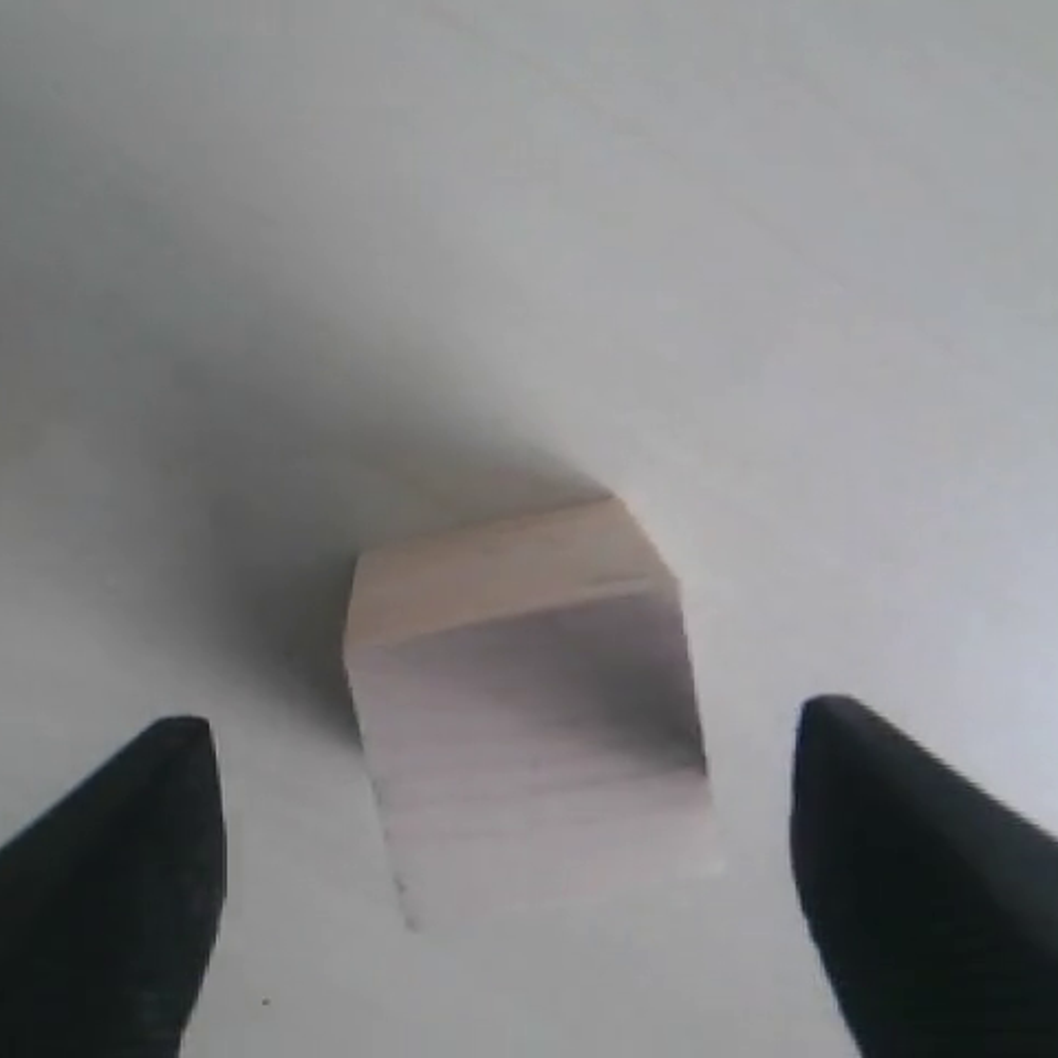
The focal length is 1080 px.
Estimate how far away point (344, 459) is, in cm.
15.8
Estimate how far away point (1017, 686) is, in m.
0.17
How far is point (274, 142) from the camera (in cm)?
14.7
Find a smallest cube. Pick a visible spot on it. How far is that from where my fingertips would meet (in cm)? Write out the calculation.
Where the fingertips would meet: at (502, 790), depth ≈ 12.0 cm
Smallest cube: at (525, 715), depth ≈ 12.6 cm
Forward = object depth - fingertip depth = 12.6 - 12.0 = 0.6 cm
Right of the fingertips ≈ 0.3 cm
Down from the fingertips ≈ -0.7 cm
Distance = √(forward² + right² + down²) = √(0.6² + 0.3² + (-0.7)²) = 1.0 cm
